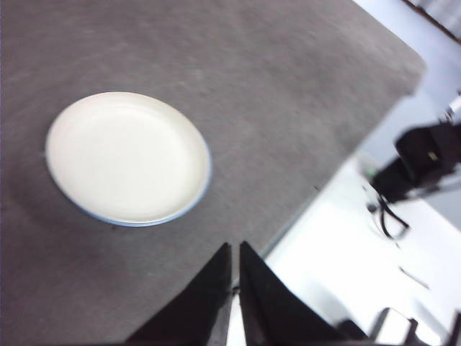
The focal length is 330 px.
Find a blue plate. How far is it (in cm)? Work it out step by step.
Pixel: (205, 184)
Edges: (46, 139), (209, 179)
Size in pixels = √((209 - 46)² + (179 - 139)²) = 168 px
True size ≈ 21.8 cm
Depth = focal length × true size / size in pixels = 330 × 21.8 / 168 = 42.8 cm
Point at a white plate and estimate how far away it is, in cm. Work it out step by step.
Pixel: (126, 156)
Edges: (49, 131), (206, 187)
Size in pixels = √((206 - 49)² + (187 - 131)²) = 167 px
True size ≈ 21.7 cm
Depth = focal length × true size / size in pixels = 330 × 21.7 / 167 = 42.9 cm
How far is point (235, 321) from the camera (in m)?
0.40
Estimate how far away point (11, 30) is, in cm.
51.3
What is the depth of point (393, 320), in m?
0.33
